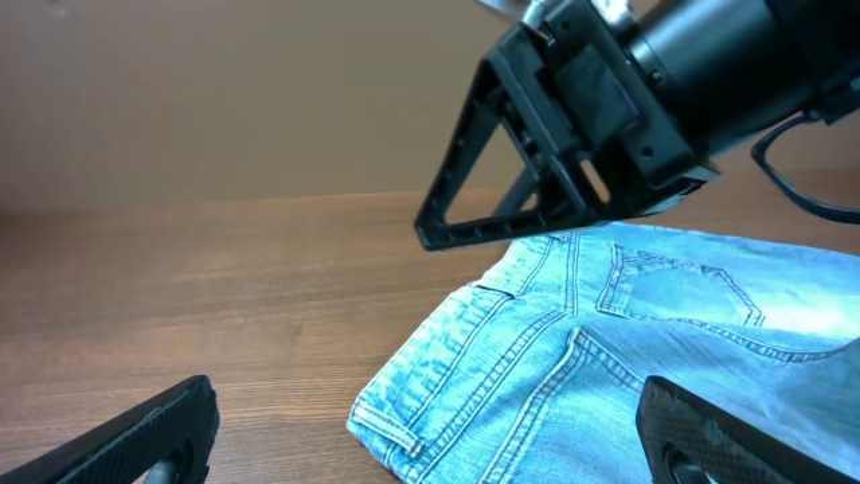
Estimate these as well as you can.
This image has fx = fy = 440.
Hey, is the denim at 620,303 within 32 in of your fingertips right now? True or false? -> True.
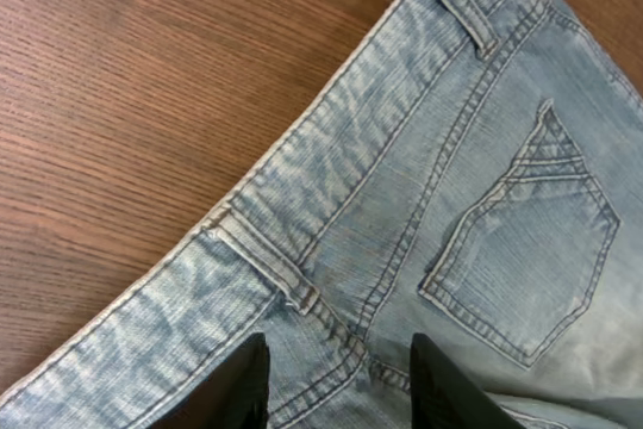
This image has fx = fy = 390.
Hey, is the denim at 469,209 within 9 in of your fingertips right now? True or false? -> True.
